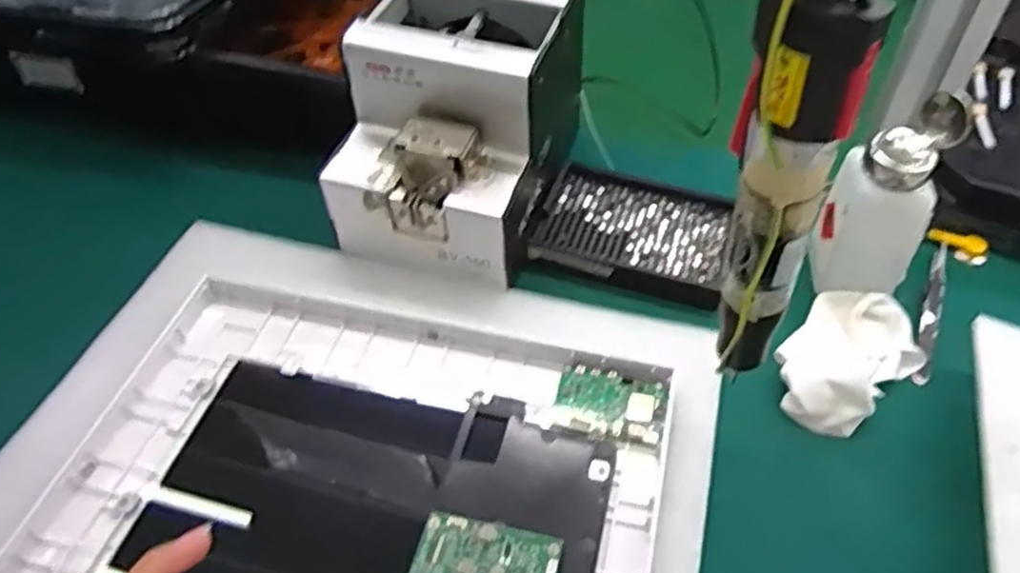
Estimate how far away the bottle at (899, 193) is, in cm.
46.4
